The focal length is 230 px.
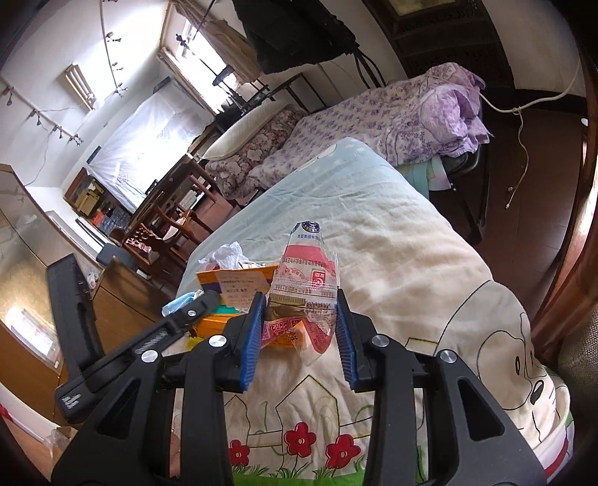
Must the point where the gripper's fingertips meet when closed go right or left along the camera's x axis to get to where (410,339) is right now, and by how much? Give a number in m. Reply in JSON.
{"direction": "right", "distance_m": 0.073}

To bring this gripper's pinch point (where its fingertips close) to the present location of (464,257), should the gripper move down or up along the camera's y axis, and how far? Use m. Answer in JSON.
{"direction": "up", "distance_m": 0.022}

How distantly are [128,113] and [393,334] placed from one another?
416.9 cm

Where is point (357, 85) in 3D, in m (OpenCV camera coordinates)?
(0.383, -1.027, 1.256)

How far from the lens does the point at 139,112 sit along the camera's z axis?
2.507m

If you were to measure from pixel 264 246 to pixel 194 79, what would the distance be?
3.435 meters

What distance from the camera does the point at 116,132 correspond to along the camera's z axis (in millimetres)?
2385

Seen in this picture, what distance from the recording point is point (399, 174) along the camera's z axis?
274 mm

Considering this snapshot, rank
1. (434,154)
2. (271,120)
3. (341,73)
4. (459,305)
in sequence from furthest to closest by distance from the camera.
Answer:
1. (271,120)
2. (341,73)
3. (434,154)
4. (459,305)

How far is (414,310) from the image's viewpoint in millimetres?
142

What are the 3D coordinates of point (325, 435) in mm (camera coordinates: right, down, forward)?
(19, 141, 119)

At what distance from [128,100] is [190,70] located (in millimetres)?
1216

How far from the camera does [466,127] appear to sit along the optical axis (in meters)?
0.417

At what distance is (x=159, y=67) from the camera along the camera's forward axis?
240.1 cm

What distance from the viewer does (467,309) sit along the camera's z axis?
118mm

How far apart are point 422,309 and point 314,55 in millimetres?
1252

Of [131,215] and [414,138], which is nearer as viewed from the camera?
[414,138]

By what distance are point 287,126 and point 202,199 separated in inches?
87.80

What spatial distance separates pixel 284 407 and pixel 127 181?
3697 mm

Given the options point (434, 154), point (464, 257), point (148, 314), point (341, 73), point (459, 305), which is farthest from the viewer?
point (341, 73)

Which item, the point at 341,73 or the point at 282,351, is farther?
the point at 341,73

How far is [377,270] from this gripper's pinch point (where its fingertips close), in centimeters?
8.8

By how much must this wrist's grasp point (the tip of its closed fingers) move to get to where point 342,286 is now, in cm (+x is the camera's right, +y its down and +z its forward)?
(3.7, 0.7, 7.4)

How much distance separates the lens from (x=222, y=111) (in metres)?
2.887

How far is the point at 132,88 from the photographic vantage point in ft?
7.409

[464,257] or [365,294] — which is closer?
[464,257]

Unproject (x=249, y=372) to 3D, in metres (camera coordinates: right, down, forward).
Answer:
(-0.018, 0.049, 0.073)
